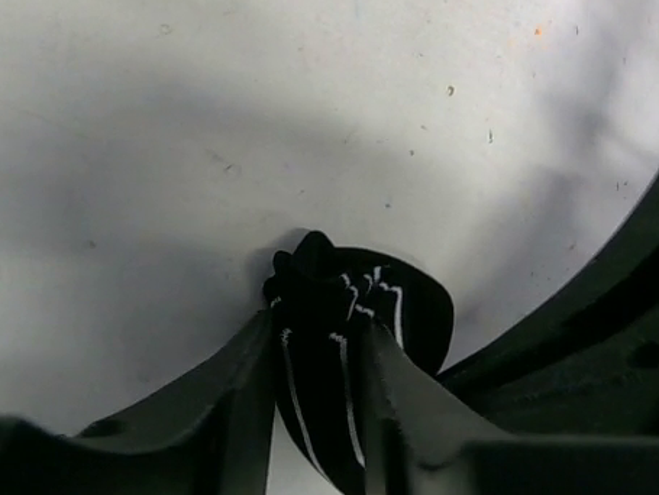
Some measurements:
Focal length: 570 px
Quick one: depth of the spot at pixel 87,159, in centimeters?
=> ~11.9cm
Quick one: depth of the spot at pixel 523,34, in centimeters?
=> ~18.5cm
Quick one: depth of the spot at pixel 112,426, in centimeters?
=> ~7.6cm
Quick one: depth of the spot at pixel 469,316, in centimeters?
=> ~20.9cm
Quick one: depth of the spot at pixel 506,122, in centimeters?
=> ~19.1cm
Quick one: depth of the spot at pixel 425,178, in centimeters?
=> ~17.7cm
